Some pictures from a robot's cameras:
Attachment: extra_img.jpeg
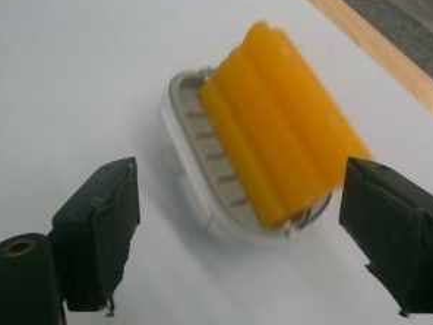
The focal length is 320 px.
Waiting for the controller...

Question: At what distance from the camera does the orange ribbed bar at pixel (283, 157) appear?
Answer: Roughly 0.182 m from the viewpoint.

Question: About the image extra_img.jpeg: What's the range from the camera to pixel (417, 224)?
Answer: That's 0.070 m.

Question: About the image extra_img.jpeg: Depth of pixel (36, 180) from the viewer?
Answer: I'd say 0.223 m.

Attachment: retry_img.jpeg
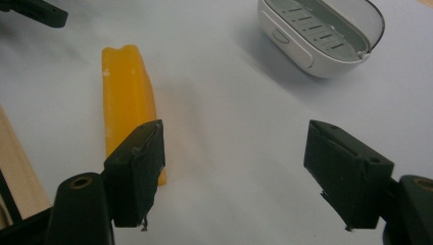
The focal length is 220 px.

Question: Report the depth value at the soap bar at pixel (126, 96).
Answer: Estimated at 0.160 m.

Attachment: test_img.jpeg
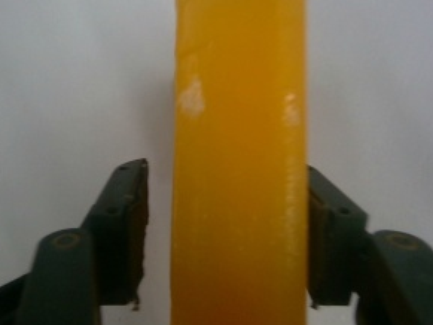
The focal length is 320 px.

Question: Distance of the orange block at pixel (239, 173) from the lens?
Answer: Approximately 0.065 m.

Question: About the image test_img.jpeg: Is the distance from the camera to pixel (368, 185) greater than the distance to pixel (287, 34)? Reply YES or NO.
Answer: YES

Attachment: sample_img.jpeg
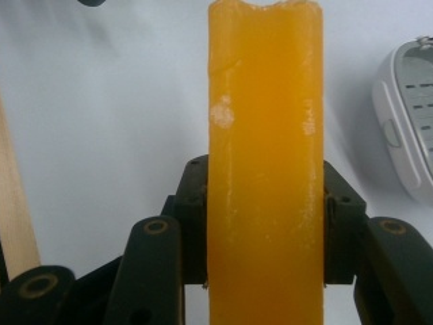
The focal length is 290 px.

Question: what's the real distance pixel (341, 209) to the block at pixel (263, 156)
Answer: About 0.025 m.

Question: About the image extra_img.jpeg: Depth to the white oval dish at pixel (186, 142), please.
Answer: Looks like 0.204 m.

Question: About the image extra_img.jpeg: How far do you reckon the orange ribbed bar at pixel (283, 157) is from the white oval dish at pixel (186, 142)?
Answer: Somewhere around 0.062 m.

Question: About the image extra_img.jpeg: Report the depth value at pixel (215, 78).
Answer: I'd estimate 0.211 m.

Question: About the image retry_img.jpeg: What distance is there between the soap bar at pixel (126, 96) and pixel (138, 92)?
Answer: roughly 0.008 m

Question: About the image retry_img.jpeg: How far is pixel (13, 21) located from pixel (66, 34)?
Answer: Around 0.069 m, point to point.

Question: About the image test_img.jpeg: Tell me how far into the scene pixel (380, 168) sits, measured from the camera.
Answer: Close to 0.137 m.

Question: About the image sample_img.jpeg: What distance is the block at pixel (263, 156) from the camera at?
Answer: The depth is 0.077 m.

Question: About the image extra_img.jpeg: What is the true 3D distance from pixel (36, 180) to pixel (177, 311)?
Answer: The distance is about 0.134 m.

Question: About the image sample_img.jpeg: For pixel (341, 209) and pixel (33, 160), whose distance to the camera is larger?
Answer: The farther one is pixel (33, 160).

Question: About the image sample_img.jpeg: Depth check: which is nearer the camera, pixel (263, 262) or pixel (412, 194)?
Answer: Pixel (263, 262) is nearer.

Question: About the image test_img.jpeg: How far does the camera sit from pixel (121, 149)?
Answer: Roughly 0.128 m from the viewpoint.

